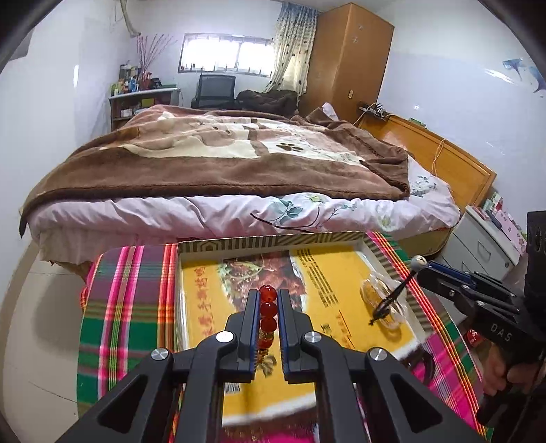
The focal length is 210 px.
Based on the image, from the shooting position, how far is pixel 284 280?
289 mm

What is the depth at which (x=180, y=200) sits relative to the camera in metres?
0.486

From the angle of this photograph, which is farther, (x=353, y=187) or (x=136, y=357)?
(x=353, y=187)

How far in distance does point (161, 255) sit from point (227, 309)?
13.6cm

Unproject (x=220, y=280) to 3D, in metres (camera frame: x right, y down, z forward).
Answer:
(-0.070, 0.078, 0.271)

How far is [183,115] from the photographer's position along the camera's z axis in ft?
4.629

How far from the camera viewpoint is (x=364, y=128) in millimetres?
1881

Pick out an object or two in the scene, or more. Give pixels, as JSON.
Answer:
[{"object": "red bead bracelet", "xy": [267, 310]}]

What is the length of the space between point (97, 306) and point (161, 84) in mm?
2576

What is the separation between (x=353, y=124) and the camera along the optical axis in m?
1.874

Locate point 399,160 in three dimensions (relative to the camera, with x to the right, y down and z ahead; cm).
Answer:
(76.2, -38.5, 109.3)

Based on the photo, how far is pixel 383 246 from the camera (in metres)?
0.412

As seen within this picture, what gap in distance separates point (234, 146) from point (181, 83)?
192.7 cm

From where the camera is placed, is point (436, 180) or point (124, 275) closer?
point (124, 275)

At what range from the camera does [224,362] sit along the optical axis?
0.061 metres

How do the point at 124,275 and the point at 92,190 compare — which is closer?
the point at 124,275

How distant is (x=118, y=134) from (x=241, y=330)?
0.919m

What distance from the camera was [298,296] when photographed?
27.2cm
